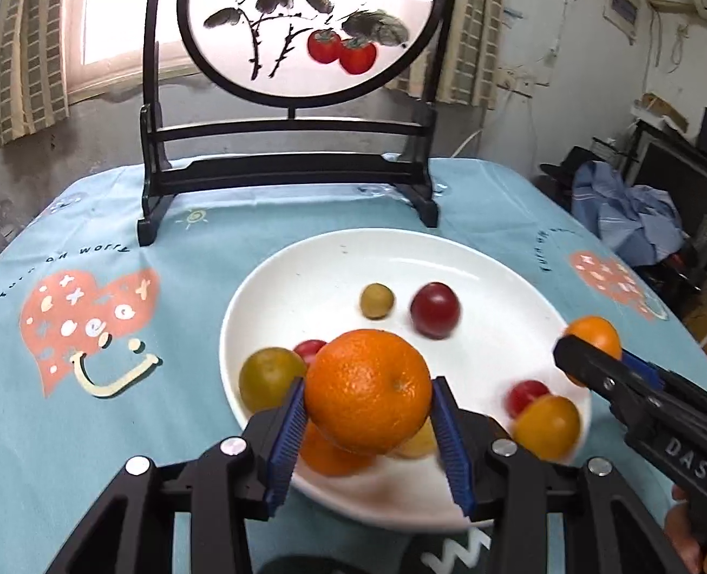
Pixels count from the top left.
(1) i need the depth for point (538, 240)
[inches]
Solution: 15.1 inches
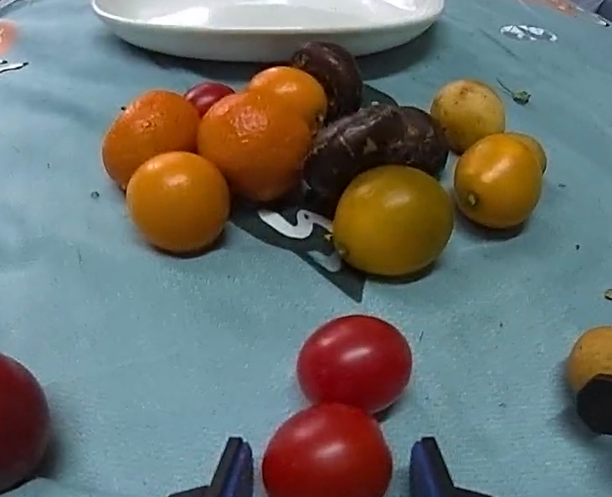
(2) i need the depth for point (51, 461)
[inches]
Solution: 4.8 inches
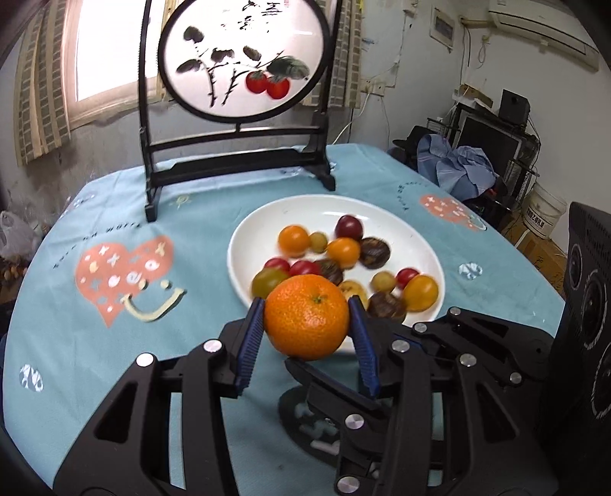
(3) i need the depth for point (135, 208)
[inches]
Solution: 13.4 inches
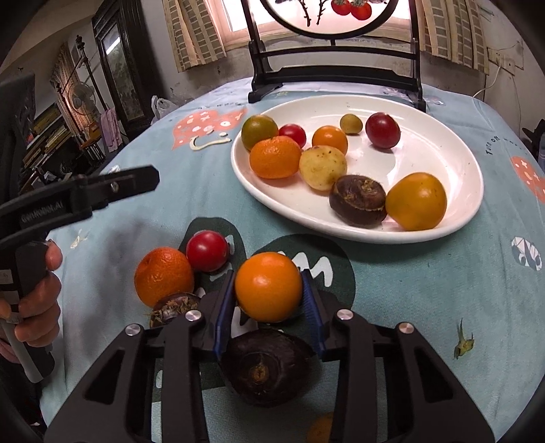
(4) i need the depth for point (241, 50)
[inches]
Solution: 33.9 inches
